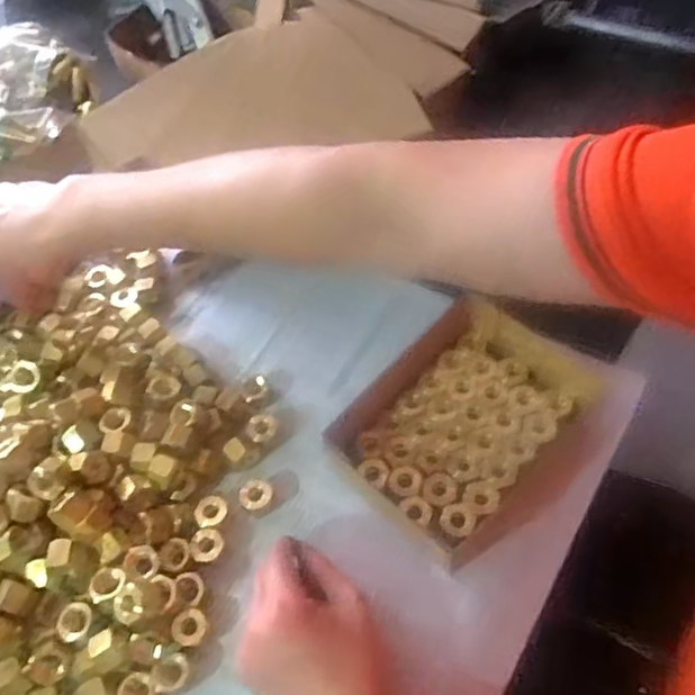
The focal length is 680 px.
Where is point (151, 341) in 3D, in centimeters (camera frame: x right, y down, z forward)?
(-15.8, -0.5, 54.4)

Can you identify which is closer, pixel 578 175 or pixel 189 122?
pixel 578 175

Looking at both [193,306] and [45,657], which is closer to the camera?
[45,657]

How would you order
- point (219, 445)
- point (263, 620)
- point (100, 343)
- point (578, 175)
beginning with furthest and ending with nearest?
1. point (100, 343)
2. point (219, 445)
3. point (263, 620)
4. point (578, 175)

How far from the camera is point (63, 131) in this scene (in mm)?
654

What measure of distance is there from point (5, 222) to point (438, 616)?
0.381m

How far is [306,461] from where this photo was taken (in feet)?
1.639

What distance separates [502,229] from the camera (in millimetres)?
339

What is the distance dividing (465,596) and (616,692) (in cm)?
29.5

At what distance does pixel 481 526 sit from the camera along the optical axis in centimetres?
45.5

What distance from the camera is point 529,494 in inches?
18.37

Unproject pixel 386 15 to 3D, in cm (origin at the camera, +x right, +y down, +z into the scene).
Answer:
(3.2, -27.5, 56.1)

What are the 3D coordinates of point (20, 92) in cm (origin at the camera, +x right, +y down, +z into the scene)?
(-32.2, -25.1, 66.7)

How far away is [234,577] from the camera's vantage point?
0.457 meters

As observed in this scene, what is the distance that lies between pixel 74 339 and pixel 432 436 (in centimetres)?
29.1

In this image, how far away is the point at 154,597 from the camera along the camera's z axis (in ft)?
1.393

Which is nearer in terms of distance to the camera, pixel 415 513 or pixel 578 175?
pixel 578 175

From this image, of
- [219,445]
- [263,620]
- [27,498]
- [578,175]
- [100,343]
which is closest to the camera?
[578,175]

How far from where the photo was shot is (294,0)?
1.858 ft

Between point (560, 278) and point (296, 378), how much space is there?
0.831 feet

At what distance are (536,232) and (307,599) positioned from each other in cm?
23.7

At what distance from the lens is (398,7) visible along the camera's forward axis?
0.567 meters

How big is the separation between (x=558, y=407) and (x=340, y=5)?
37.0 centimetres
